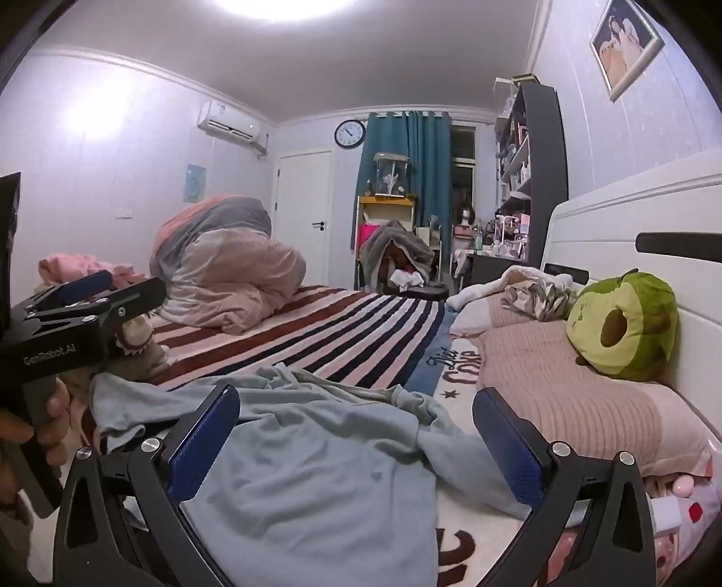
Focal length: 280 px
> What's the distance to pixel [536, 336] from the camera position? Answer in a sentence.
I'd estimate 62 centimeters.
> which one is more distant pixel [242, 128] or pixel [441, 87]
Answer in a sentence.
It's pixel [242, 128].
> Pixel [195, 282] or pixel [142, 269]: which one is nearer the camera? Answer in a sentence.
Pixel [195, 282] is nearer.
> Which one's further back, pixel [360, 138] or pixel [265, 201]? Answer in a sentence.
Pixel [265, 201] sits farther back.
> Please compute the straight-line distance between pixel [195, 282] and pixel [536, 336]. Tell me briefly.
Looks like 107 centimeters.
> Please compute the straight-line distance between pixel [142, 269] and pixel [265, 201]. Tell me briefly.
Close to 205 centimeters.
